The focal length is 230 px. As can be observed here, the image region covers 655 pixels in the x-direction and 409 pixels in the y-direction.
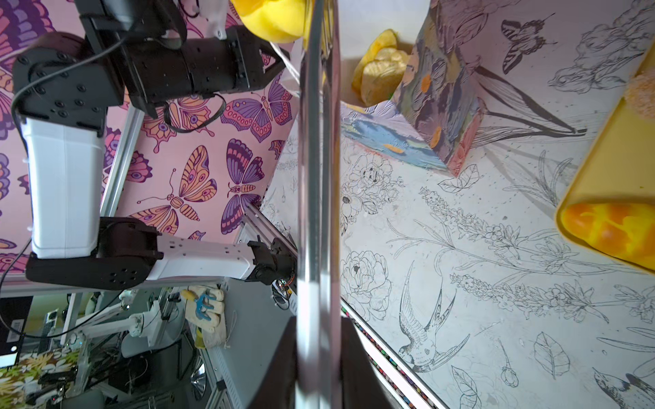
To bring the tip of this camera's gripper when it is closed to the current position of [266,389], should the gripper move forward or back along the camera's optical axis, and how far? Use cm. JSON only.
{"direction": "back", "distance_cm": 3.4}

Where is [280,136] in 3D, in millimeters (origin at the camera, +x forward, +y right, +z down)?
(848, -150, -221)

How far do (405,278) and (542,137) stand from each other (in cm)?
30.0

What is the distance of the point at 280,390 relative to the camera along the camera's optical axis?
6.1 centimetres

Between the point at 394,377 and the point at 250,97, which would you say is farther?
the point at 250,97

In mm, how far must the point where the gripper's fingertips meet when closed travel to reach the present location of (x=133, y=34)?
284

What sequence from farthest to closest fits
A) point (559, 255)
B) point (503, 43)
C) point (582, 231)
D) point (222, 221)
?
point (222, 221) → point (503, 43) → point (559, 255) → point (582, 231)

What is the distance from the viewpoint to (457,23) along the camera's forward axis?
0.461m

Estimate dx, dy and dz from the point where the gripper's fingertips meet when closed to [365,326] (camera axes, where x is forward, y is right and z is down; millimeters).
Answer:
(385, 91, 195)

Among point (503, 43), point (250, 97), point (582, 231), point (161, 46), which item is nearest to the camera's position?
point (161, 46)

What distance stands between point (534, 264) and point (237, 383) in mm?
830

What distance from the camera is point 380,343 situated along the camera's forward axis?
452mm

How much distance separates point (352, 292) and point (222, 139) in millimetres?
570

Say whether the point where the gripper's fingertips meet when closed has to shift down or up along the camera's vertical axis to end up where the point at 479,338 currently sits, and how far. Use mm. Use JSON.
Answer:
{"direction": "down", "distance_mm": 148}

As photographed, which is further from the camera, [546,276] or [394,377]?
[394,377]

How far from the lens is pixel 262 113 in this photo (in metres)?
0.772

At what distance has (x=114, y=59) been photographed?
215 millimetres

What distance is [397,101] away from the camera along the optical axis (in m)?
0.223

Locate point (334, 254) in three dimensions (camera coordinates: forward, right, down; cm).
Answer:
(7.0, 0.4, 1.5)

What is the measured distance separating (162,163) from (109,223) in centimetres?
35.0

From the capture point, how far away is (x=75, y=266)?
295 millimetres

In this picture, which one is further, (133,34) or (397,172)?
(397,172)

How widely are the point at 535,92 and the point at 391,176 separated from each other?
0.254m

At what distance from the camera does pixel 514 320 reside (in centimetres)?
33.0

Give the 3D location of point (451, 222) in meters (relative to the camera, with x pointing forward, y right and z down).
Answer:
(0.406, 0.230, 0.036)

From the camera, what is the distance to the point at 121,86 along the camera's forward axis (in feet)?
0.752

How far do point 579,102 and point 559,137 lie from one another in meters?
0.048
